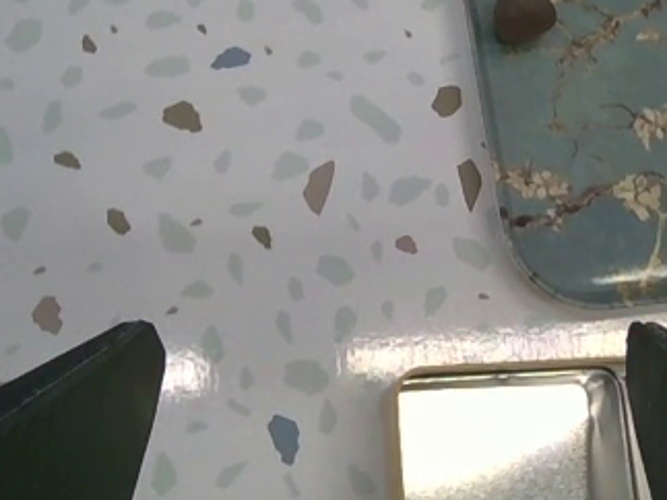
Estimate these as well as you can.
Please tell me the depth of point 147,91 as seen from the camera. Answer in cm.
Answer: ~39.5 centimeters
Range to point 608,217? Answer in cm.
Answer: ~38.8 centimeters
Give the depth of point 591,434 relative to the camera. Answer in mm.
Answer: ~366 millimeters
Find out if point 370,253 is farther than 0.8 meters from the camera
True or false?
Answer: false
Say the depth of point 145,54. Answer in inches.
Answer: ~15.7 inches
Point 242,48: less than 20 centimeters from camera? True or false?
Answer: false
